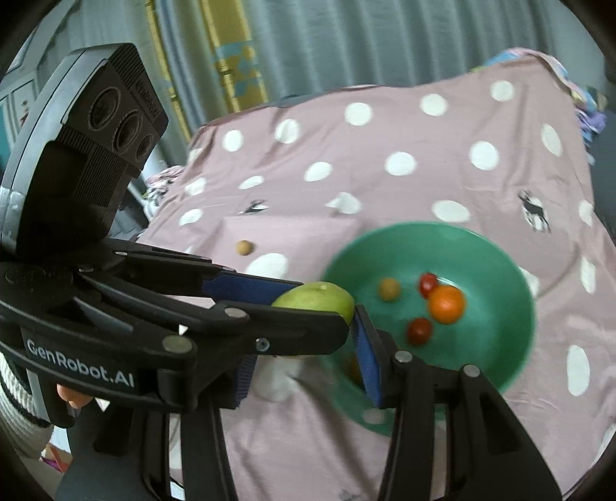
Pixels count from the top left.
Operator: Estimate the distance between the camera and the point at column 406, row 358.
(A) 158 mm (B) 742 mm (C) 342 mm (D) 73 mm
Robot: (D)
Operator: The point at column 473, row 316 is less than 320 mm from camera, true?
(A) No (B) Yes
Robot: (B)
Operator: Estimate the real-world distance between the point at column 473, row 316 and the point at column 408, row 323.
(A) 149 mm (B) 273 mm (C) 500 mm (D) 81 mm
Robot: (D)
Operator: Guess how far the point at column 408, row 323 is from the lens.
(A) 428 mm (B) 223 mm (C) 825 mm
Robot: (B)
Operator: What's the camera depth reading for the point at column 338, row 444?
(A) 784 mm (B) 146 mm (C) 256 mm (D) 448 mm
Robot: (B)
